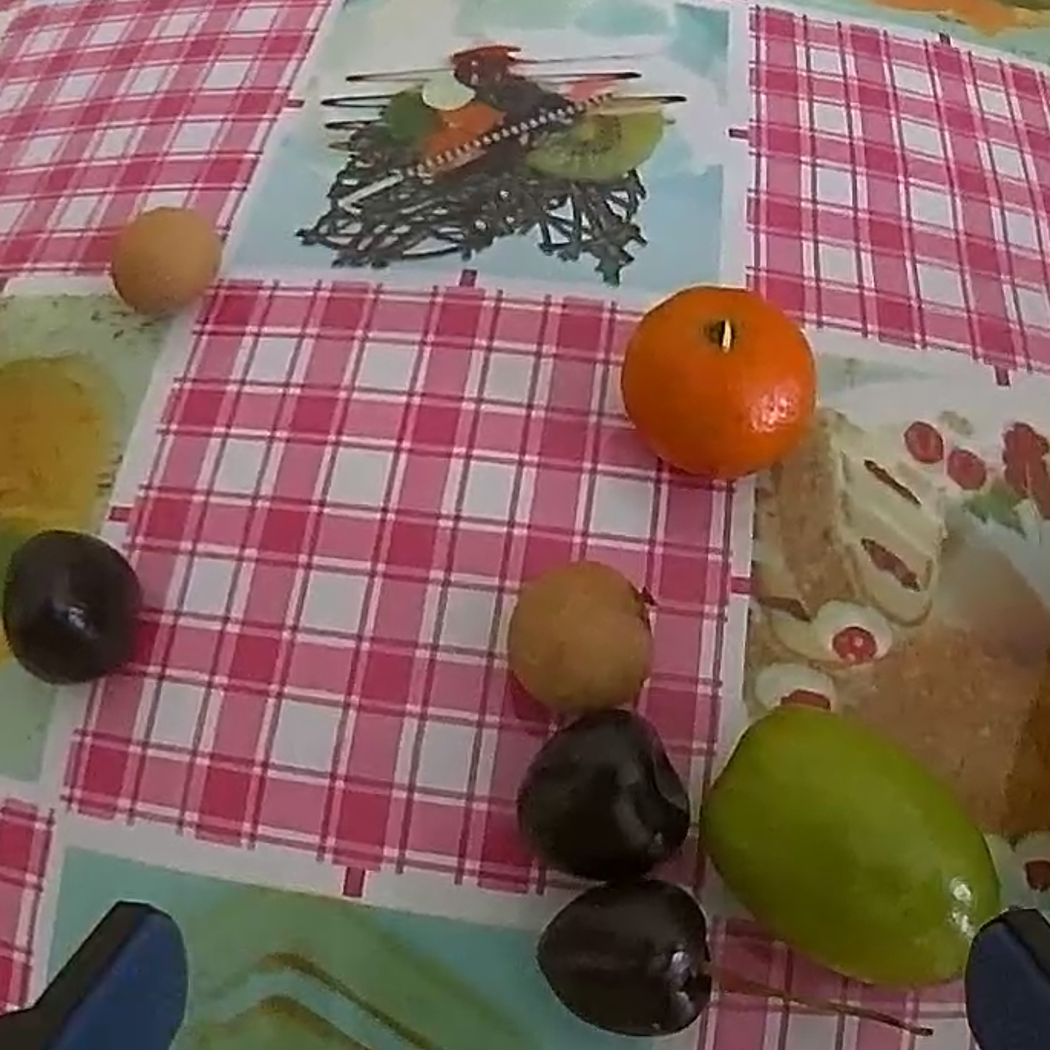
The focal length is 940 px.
closest to lens, the small orange at (718, 374) or the green fruit at (828, 831) = the green fruit
the small orange at (718, 374) measured width = 0.037 m
